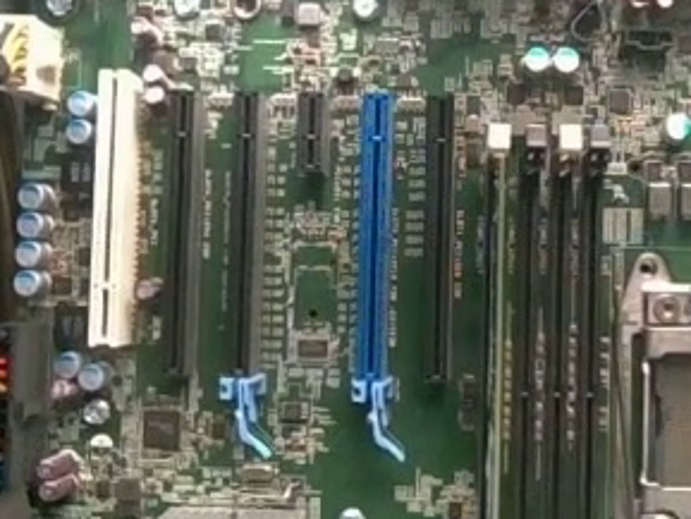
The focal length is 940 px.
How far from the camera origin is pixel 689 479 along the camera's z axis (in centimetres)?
29.0

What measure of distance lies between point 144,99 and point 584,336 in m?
0.161

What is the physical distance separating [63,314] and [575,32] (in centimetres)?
18.7

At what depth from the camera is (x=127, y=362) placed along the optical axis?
317 mm

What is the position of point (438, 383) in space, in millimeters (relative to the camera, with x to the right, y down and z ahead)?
(30, 40, 304)

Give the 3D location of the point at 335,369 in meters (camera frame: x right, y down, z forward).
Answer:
(-0.002, 0.035, 0.308)

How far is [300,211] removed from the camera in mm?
310

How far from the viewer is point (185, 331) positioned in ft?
1.002

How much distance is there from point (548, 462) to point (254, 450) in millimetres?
94

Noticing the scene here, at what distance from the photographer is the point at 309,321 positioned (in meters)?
0.309

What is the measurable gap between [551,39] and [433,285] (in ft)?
0.293

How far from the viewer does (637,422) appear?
29.4cm

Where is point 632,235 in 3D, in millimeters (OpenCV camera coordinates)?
(93, -8, 296)

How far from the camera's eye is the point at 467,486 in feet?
0.992

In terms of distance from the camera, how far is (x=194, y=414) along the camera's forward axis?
1.030 ft

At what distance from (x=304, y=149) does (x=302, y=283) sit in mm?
43

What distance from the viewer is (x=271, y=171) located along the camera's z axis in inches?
12.28

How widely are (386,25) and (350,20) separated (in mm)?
12
